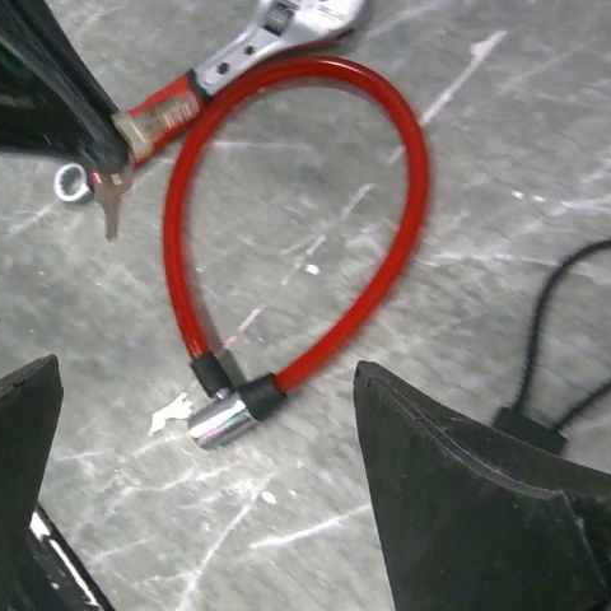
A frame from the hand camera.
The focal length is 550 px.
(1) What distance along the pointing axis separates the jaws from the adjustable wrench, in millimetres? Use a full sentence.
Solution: The remaining forward travel before the fingers are even with the adjustable wrench is 285 millimetres.
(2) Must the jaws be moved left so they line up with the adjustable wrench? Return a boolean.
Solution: false
